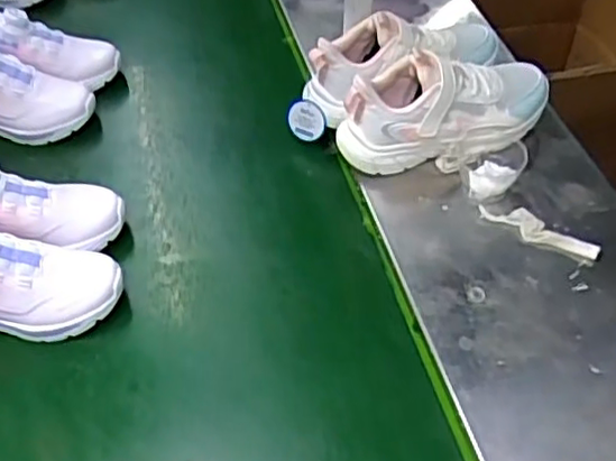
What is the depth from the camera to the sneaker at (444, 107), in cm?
73.5
